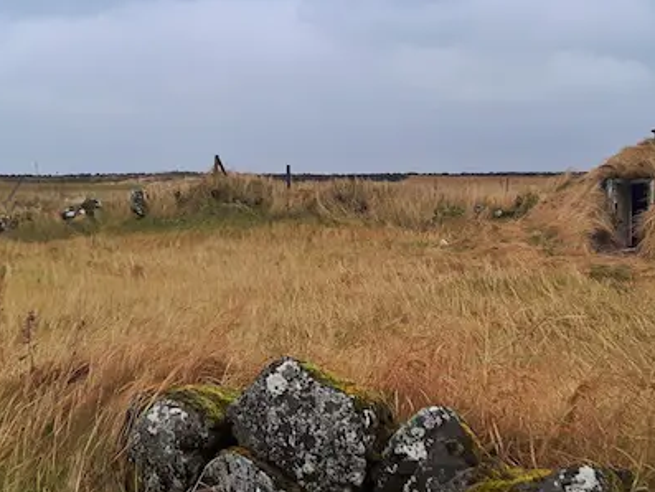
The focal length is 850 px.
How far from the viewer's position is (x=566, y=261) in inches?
535

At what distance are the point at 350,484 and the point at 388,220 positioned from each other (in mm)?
18349

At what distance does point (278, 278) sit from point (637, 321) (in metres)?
5.09

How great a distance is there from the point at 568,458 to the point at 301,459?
1.19m

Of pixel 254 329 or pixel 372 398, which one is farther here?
pixel 254 329

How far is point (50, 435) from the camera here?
4.54 m

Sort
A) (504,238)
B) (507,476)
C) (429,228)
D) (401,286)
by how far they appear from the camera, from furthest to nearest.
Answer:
(429,228)
(504,238)
(401,286)
(507,476)

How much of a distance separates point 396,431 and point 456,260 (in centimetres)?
1043

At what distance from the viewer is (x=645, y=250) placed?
15.2 m

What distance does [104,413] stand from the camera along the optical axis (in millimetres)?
4521

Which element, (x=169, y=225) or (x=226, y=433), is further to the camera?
(x=169, y=225)

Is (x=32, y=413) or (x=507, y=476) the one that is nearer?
(x=507, y=476)

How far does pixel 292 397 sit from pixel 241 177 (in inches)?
809

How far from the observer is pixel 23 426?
14.9ft

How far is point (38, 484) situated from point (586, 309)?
18.4ft

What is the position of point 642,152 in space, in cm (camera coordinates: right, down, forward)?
(688, -203, 1804)

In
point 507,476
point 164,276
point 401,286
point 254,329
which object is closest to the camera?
point 507,476

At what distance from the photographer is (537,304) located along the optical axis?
8.23 metres

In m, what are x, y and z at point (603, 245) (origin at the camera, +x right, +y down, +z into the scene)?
(5.50, -0.01, 16.61)

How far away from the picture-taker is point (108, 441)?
436 centimetres

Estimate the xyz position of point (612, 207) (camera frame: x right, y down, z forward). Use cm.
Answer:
(616, -83, 1792)

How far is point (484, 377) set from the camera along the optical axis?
176 inches

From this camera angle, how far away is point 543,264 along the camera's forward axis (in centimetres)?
1312
